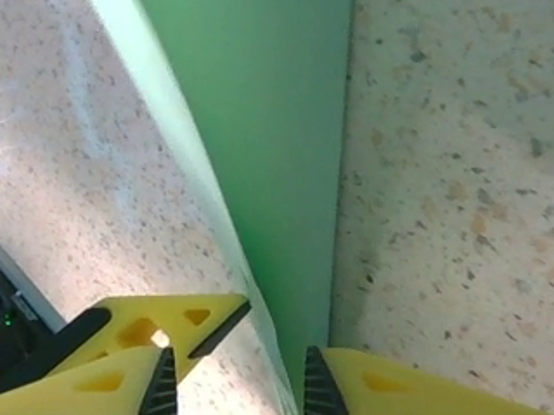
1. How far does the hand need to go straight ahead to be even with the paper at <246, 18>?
3.0 inches
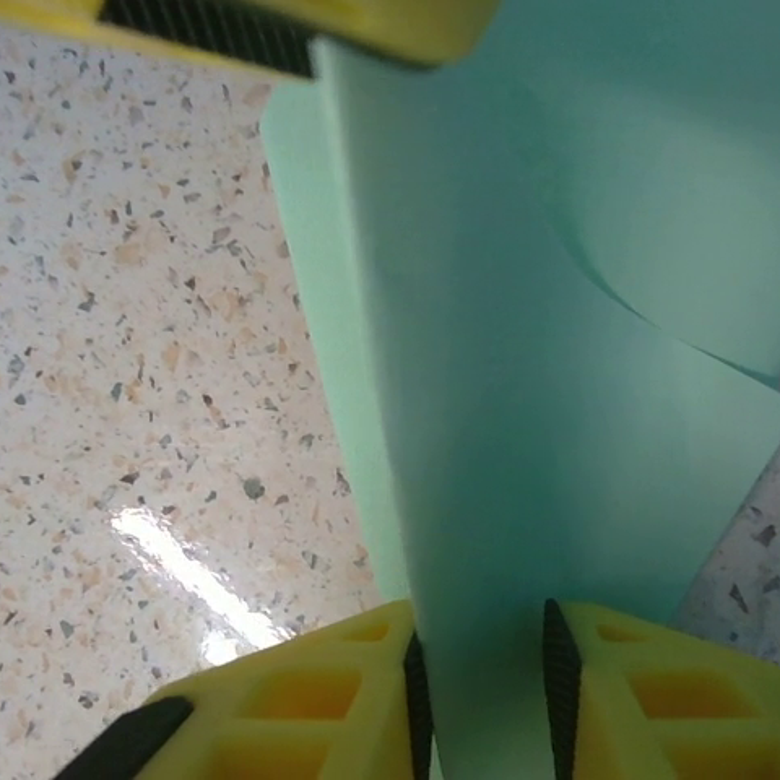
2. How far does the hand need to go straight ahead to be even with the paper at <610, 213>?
1.3 inches
